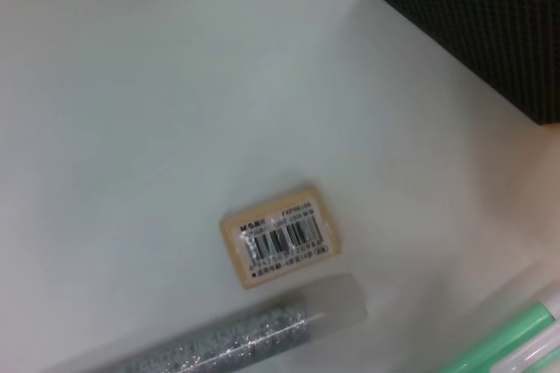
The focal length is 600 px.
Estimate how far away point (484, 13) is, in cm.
15.1
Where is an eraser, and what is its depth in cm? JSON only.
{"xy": [276, 238], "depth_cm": 17.9}
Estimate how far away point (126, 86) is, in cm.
19.7
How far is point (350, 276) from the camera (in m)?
0.19
